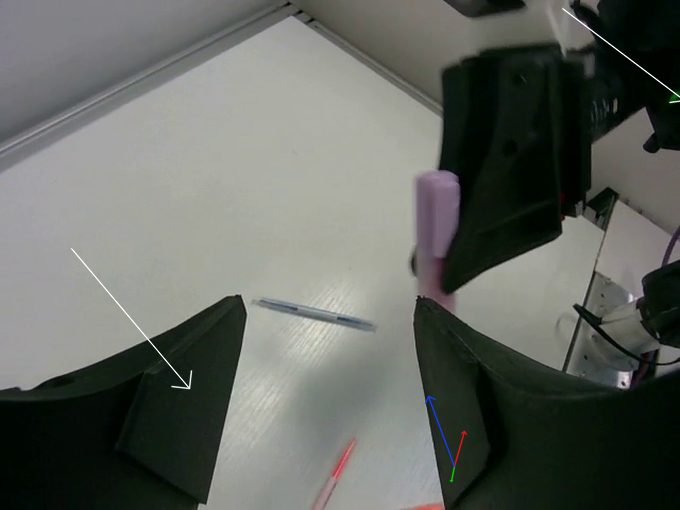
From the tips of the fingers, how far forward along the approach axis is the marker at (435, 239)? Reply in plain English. Projected onto the approach axis, the distance from the fingertips to the marker at (435, 239) comes to 59 mm.
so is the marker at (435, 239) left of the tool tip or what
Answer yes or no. No.
